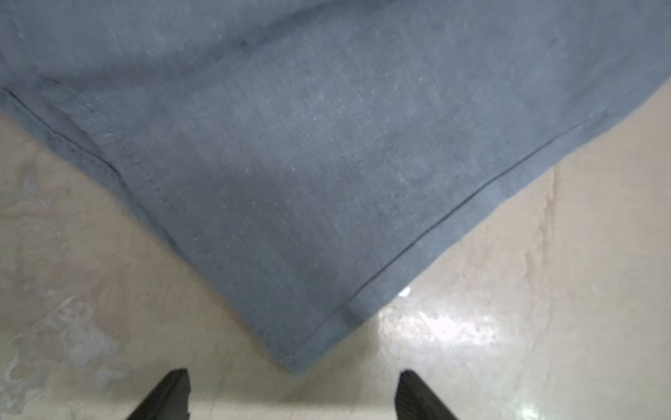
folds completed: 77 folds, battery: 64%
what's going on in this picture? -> a grey-blue piece of cloth with stitched edges lies on a shiny beige surface, with two dark gripper tips at the bottom of the view.
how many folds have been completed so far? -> 77 folds
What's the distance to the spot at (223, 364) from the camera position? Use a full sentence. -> The camera sees the spot at (223, 364) at a depth of 105 millimeters.
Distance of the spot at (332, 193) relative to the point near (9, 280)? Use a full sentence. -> From the point near (9, 280) to the spot at (332, 193) it is 114 millimeters.
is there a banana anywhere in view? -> no, there isn't one
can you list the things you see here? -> a grey-blue cloth, a glossy beige surface and two dark gripper tips.
